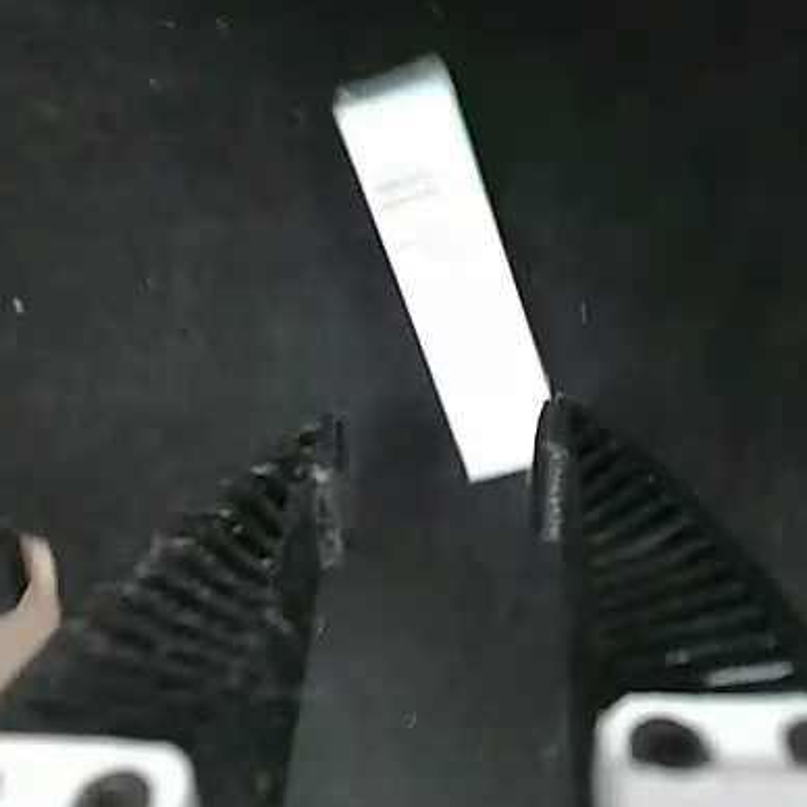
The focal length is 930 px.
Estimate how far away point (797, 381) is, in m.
0.155
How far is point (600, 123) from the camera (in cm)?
13.8
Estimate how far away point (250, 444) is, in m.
0.155
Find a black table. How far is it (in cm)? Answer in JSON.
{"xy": [36, 102], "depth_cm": 13.3}
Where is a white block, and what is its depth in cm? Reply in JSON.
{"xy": [439, 256], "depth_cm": 14.1}
